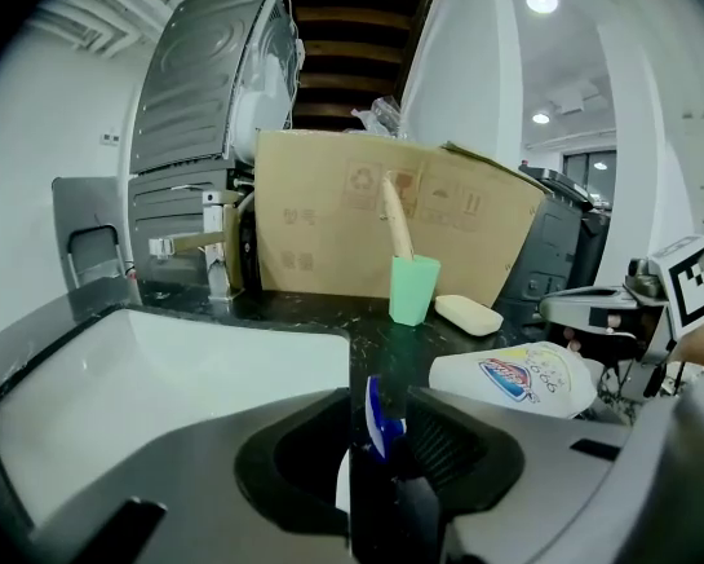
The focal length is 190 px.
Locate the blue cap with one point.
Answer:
(376, 412)

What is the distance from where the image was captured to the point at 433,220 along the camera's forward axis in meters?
0.290

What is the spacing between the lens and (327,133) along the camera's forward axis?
0.248 meters

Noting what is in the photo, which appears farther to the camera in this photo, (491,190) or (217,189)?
(217,189)

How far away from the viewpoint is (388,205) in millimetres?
239

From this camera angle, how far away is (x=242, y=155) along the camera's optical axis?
0.561 meters

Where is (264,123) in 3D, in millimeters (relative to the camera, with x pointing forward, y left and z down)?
(570, 324, -558)

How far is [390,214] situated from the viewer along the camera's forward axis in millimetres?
242

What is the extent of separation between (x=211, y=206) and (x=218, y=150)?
420mm

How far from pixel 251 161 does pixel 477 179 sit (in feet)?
2.286

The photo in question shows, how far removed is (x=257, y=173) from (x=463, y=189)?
325 mm

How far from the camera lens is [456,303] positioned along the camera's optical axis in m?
0.298

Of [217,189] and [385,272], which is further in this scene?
[217,189]

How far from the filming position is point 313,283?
35.3 cm

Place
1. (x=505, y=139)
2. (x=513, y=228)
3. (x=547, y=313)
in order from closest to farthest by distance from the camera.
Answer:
(x=547, y=313) < (x=513, y=228) < (x=505, y=139)

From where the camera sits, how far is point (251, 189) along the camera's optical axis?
605 mm

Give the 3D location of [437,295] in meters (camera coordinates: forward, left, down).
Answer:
(0.360, -0.167, 0.026)

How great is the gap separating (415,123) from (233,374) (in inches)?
71.52
